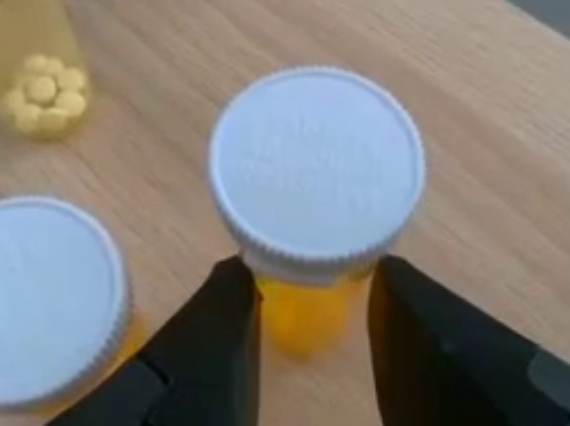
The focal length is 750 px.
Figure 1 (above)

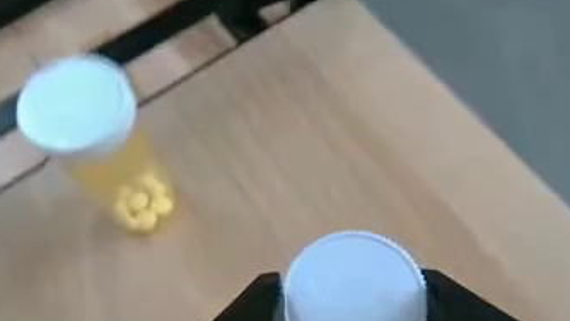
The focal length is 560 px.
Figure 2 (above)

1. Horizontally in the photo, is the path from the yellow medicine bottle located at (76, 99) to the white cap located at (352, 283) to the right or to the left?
right
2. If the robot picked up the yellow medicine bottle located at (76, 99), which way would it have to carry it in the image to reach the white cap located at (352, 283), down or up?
down
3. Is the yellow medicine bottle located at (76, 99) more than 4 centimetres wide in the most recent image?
no
